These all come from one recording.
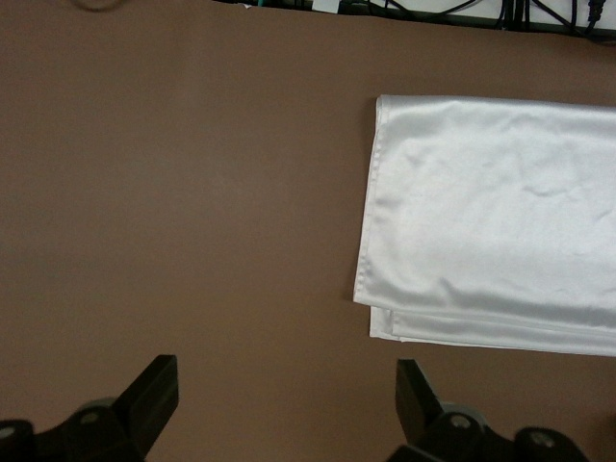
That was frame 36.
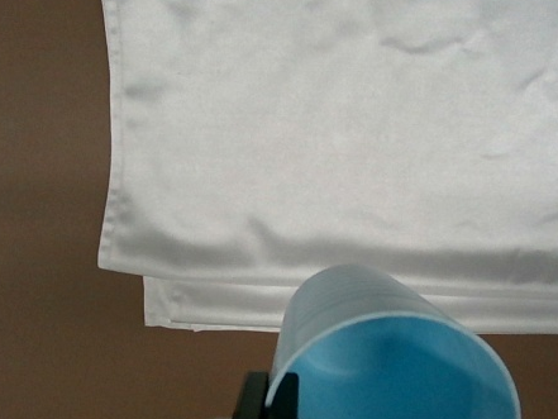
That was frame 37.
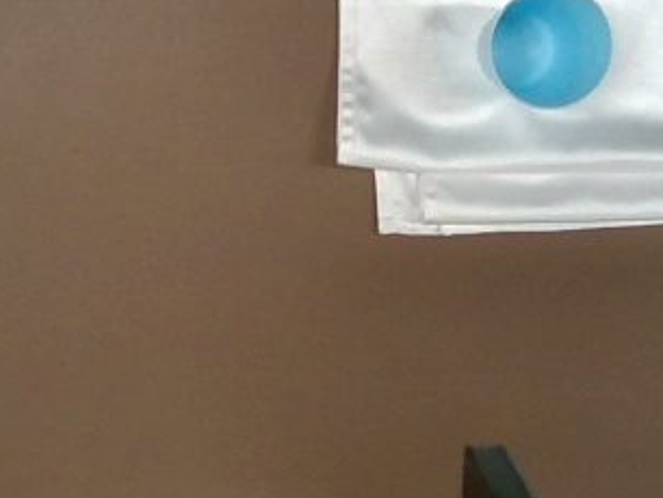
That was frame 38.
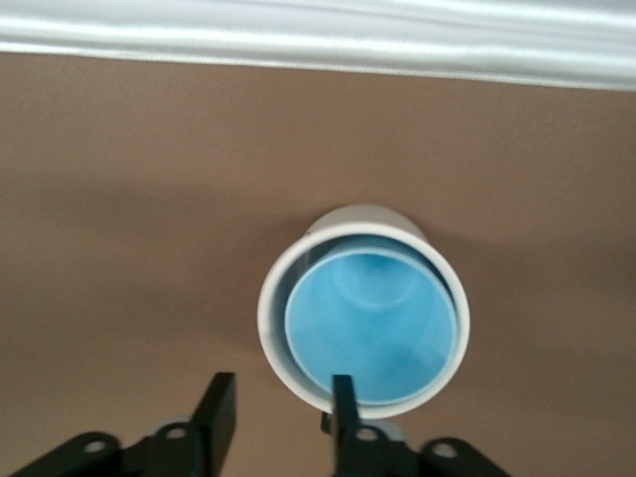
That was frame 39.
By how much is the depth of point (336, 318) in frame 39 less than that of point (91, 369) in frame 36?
324 mm.
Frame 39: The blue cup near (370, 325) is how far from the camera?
Approximately 264 mm.
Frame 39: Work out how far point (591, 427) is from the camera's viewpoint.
Approximately 280 mm.
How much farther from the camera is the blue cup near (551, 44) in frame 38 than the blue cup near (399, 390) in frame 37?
304 mm.
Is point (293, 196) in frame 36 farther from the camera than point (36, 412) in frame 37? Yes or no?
Yes.
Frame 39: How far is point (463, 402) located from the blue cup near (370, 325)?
Approximately 87 mm.
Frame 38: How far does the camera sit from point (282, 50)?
Approximately 586 mm.
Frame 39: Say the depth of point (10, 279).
Approximately 305 mm.
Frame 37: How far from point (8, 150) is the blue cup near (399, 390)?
Approximately 397 mm.
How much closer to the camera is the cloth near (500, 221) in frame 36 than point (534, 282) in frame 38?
86 mm.
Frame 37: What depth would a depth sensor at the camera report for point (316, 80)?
Approximately 398 mm.
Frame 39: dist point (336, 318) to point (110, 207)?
Approximately 164 mm.
